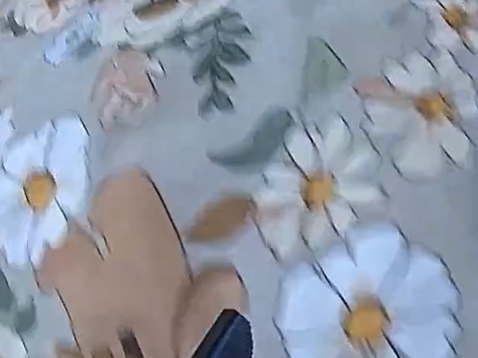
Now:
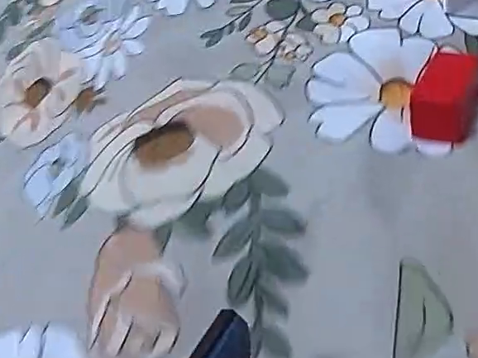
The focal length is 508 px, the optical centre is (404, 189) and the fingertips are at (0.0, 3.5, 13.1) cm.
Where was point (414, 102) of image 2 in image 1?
out of view
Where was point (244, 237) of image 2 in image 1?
[207, 41]
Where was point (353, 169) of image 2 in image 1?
out of view
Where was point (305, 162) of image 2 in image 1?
[253, 0]
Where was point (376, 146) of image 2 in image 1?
out of view
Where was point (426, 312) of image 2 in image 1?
[326, 64]
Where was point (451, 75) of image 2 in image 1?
out of view
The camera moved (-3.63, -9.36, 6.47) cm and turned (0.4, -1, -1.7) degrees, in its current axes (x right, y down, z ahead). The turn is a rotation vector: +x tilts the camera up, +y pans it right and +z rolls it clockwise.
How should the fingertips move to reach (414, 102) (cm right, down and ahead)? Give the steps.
In image 1: out of view, so can't triangulate
Depth by eye ~ 19.2 cm
Right of the camera = (x - centre x) * depth / focal length = (414 - 404) * 19.2 / 508 = 0.4 cm
Down from the camera = (y - centre y) * depth / focal length = (102 - 189) * 19.2 / 508 = -3.3 cm
From the fingertips = (right, down, depth) - fingertips = (0.4, -3.3, 19.2) - (0.0, 3.5, 13.1) = (0.4, -6.8, 6.1) cm
Between the fingers? no
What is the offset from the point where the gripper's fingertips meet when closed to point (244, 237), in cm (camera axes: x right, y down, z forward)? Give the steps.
In image 1: (207, 41)
Lens distortion: too large to triangulate
Depth by eye ~ 17.7 cm
Right of the camera ~ -5.8 cm
Down from the camera ~ 1.7 cm
From the fingertips = (right, down, depth) - fingertips = (-5.8, 1.7, 17.7) - (0.0, 3.5, 13.1) = (-5.8, -1.8, 4.6) cm
Between the fingers? no
